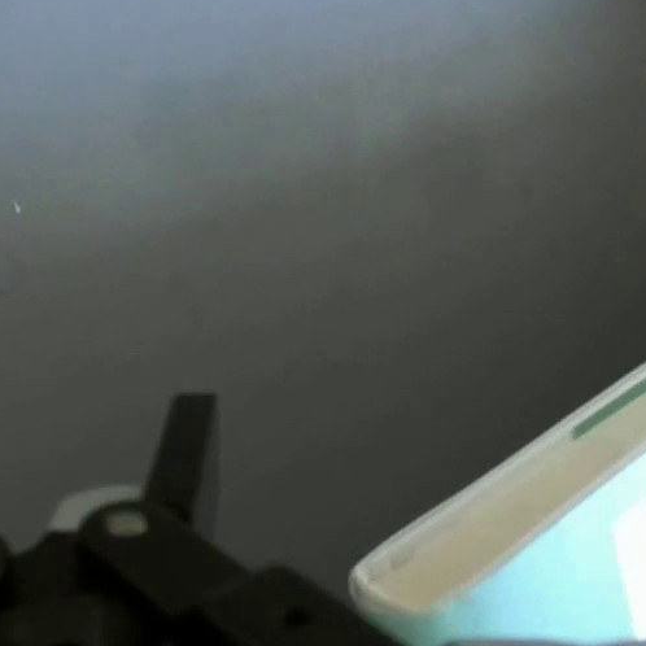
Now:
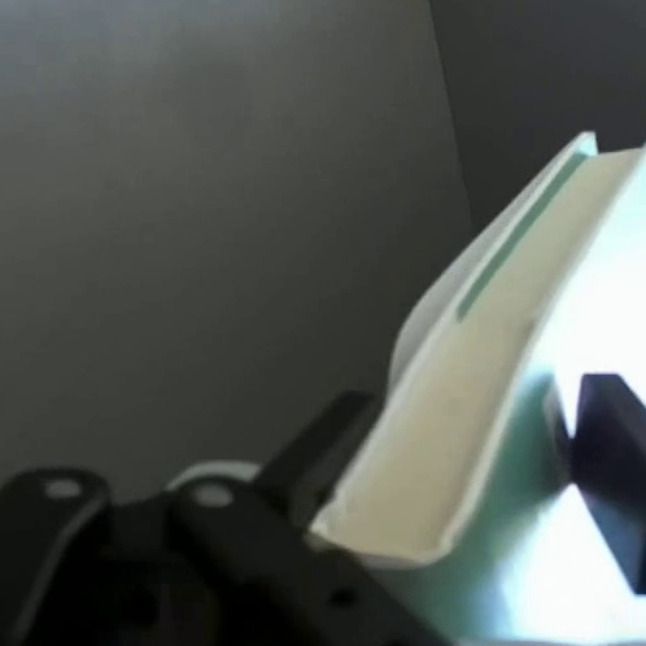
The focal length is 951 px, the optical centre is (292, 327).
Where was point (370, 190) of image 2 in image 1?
[602, 255]
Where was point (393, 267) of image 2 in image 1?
[620, 332]
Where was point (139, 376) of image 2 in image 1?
[354, 420]
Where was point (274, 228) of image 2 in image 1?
[498, 290]
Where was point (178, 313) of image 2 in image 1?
[396, 365]
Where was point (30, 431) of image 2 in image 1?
[253, 460]
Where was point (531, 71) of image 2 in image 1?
out of view
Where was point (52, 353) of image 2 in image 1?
[278, 394]
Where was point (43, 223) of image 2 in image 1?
[282, 279]
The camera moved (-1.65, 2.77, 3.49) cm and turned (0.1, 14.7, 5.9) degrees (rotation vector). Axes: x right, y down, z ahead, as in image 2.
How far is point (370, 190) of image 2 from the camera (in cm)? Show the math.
Match in image 1: (602, 255)
Lens distortion: small
Without the rotation = (602, 255) rotated by (-0.1, -14.7, -5.9) degrees = (340, 242)
Disparity in y = 242 − 190 = 52 px
Pixels from centre = 242 − 327 = -85 px
Depth = (focal length × move down − pixels from centre × move ahead) ÷ disparity = (951 × 2.77 − (-85) × 3.49) ÷ 52 = (2634.27 − (-296.65)) ÷ 52 = 2930.92 ÷ 52 = 56.4 cm
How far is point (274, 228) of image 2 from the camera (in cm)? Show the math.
Match in image 1: (498, 290)
Lens distortion: small
Without the rotation = (498, 290) rotated by (-0.1, -14.7, -5.9) degrees = (247, 284)
Disparity in y = 284 − 228 = 56 px
Pixels from centre = 284 − 327 = -43 px
Depth = (focal length × move down − pixels from centre × move ahead) ÷ disparity = (951 × 2.77 − (-43) × 3.49) ÷ 56 = (2634.27 − (-150.07)) ÷ 56 = 2784.34 ÷ 56 = 49.7 cm
